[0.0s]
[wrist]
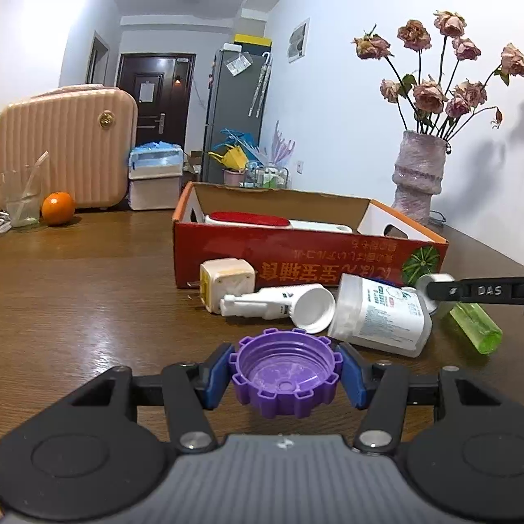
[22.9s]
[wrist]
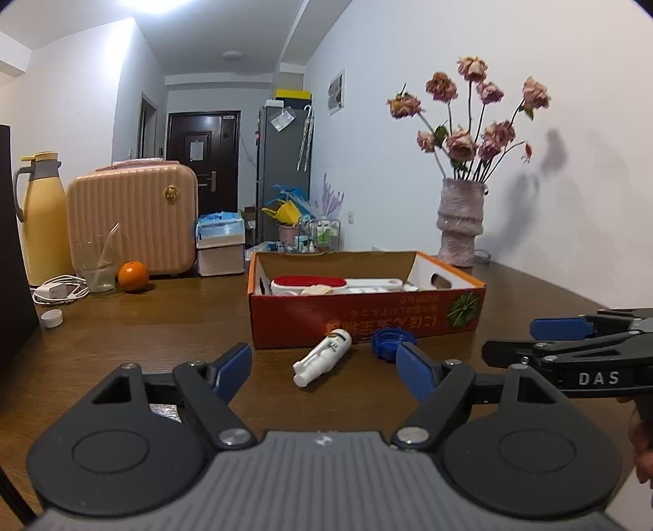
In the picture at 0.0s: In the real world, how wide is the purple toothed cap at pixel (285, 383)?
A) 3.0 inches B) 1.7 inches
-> B
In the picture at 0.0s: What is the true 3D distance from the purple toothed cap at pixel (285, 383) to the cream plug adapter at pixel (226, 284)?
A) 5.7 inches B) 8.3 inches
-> A
